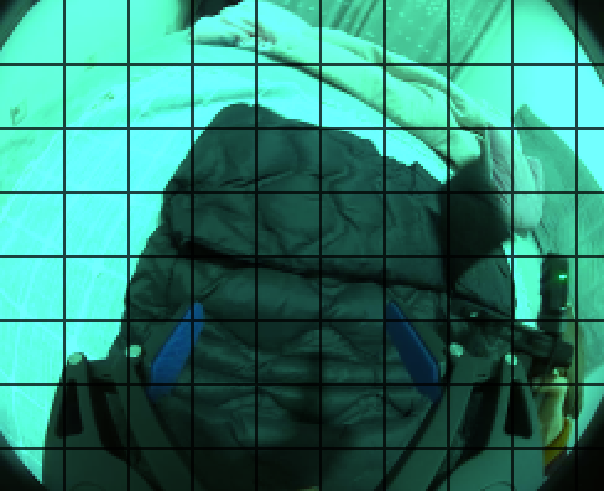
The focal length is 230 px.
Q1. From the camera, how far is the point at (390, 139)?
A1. around 18.1 in

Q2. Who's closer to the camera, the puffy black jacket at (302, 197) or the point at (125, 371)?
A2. the point at (125, 371)

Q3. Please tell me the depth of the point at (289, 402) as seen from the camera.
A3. around 5.5 in

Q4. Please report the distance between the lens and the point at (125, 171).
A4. around 7.3 in

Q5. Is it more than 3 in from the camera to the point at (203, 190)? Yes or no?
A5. yes

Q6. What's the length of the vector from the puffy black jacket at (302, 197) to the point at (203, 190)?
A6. around 3.3 in

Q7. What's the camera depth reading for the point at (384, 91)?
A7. around 21.8 in

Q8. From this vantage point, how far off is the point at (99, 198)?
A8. around 6.3 in

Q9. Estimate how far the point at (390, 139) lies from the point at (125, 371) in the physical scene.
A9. around 22.2 in

